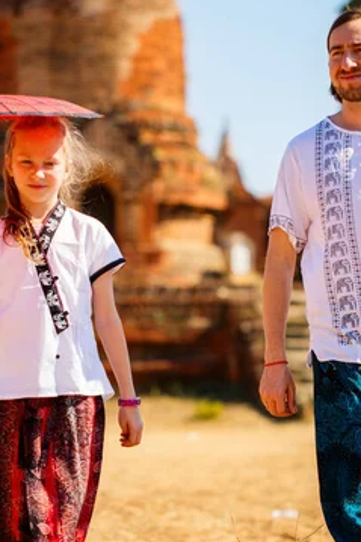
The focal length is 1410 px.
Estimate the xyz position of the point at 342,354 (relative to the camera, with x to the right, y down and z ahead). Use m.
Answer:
(0.49, 0.25, 4.30)

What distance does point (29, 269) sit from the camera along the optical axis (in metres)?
4.37

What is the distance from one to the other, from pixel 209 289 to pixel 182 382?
1213 millimetres

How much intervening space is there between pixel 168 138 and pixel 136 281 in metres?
2.49

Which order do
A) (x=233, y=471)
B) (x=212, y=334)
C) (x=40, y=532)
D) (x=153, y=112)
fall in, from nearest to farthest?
(x=40, y=532) < (x=233, y=471) < (x=212, y=334) < (x=153, y=112)

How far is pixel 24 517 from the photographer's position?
13.8 ft

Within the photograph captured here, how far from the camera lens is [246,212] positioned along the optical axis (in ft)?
117

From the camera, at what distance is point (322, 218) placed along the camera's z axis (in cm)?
443

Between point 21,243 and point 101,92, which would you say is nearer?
point 21,243

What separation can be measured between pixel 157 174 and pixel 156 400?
466 cm

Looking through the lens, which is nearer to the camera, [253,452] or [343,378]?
[343,378]

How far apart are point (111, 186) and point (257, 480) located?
1074cm

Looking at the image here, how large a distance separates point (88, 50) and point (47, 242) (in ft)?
54.6

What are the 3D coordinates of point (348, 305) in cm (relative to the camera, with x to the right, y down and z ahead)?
(52, 11, 434)

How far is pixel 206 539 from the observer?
7411mm

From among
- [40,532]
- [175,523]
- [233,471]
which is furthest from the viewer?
[233,471]

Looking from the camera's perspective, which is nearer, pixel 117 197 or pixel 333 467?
pixel 333 467

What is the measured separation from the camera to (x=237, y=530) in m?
7.78

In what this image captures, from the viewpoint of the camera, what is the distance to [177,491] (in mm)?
9358

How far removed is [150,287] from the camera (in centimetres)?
1750

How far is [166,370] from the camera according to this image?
683 inches

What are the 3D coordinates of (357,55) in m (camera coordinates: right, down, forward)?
(0.57, -0.70, 4.53)

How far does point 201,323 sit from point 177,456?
585cm
